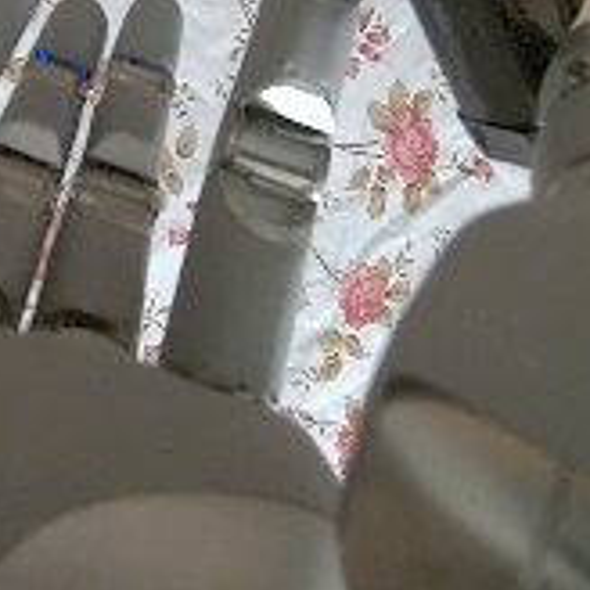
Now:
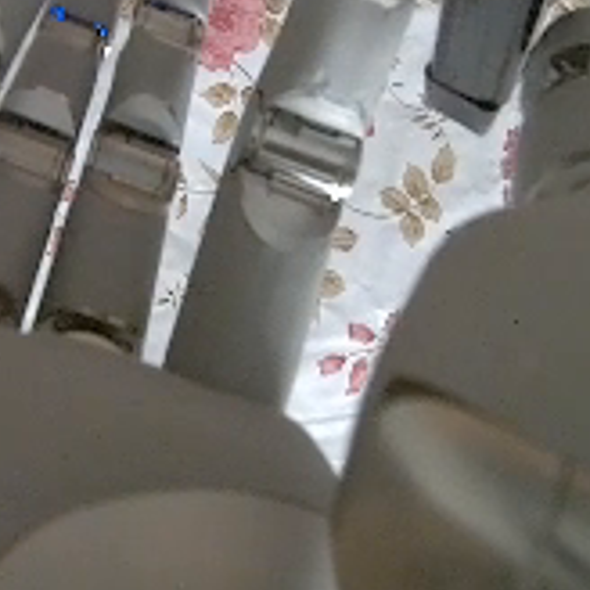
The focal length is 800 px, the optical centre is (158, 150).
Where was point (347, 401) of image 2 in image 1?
hidden
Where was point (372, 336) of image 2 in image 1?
hidden
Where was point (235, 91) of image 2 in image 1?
out of view
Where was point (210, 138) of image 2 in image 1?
out of view
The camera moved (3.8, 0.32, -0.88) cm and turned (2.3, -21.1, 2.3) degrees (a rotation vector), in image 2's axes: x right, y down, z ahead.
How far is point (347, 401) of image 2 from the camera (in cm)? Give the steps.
Match in image 1: hidden, so can't triangulate
Depth ~ 57.1 cm
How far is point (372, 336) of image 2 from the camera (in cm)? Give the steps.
Match in image 1: hidden, so can't triangulate
Depth ~ 57.3 cm
